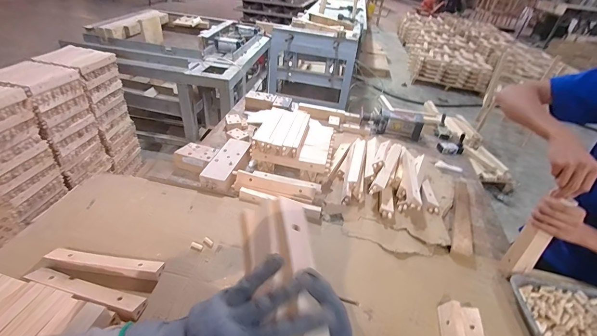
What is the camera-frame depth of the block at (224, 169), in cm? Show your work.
Opposite edges: (244, 141), (210, 188)
Physical span parallel to the image plane ≈ 19.8 cm
Span in pixels = √((244 - 210)² + (188 - 141)²) = 58 px
Focal length ≈ 290 px
Depth = focal length × physical span / span in pixels = 290 × 19.8 / 58 = 99.0 cm
